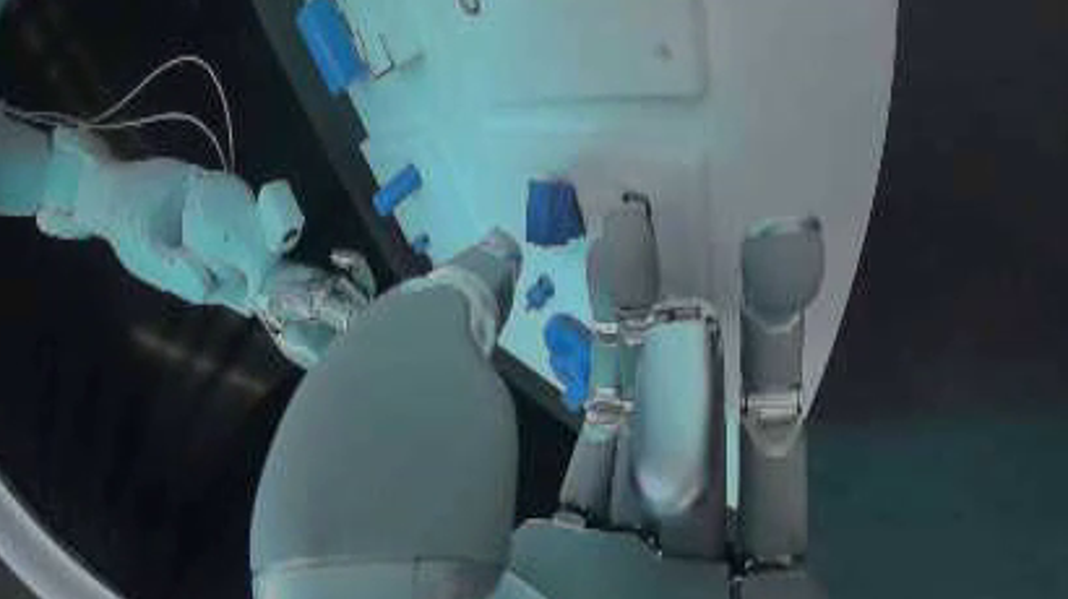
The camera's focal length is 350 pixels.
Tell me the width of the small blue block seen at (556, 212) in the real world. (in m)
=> 0.024 meters
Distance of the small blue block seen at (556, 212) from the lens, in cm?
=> 14.7 centimeters
